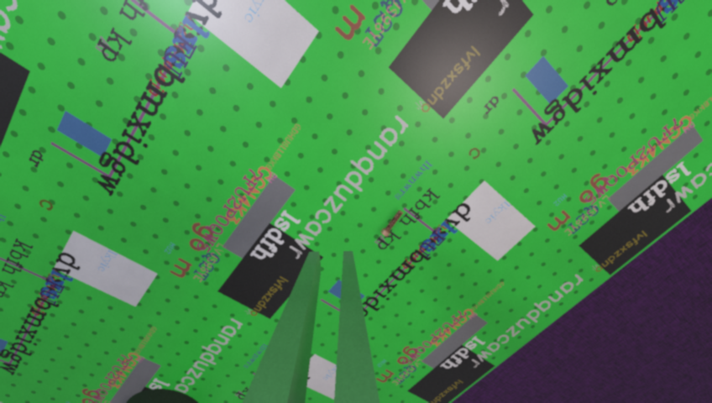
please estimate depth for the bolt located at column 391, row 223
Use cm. 24.5 cm
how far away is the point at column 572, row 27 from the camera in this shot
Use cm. 20.2 cm
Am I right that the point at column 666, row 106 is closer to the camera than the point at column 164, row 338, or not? yes
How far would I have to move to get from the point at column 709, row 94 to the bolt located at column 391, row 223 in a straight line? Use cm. 27.8 cm
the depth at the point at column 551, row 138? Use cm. 23.2 cm
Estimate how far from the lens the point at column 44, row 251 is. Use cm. 24.1 cm
